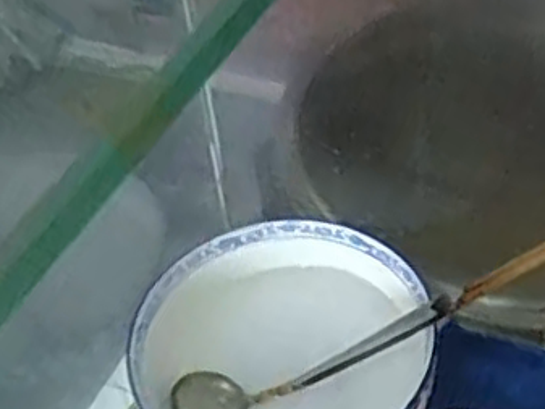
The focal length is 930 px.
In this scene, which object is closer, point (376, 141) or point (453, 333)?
point (453, 333)

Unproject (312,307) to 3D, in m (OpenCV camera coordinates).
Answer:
(0.033, 0.084, 0.758)

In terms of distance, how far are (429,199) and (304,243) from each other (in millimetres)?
258

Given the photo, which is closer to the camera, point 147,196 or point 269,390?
point 269,390

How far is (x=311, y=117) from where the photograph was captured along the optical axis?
0.975 meters

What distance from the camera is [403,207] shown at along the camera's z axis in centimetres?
99.6

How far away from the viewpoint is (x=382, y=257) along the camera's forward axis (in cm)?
75.0

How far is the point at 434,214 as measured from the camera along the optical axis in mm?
992

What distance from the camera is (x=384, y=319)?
29.23 inches

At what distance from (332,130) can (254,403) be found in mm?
354

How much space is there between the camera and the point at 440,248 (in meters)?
1.013

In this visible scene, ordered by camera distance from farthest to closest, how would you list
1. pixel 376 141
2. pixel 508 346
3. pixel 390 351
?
pixel 376 141 > pixel 508 346 > pixel 390 351

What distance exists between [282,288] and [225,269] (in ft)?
0.161

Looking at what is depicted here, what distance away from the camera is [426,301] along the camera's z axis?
0.694 meters

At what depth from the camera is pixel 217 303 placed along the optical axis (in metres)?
0.762

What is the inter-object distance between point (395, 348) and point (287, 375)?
92mm

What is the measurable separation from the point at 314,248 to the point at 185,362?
13.9 centimetres

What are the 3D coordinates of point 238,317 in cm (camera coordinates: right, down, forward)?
(-2.7, 9.2, 76.2)

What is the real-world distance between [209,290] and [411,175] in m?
0.312

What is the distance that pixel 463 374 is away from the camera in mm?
743

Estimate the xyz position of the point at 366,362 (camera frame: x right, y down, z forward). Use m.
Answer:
(0.072, 0.121, 0.706)

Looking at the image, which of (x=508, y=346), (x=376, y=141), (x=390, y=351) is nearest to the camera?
(x=390, y=351)

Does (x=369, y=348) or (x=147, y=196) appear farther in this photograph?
(x=147, y=196)
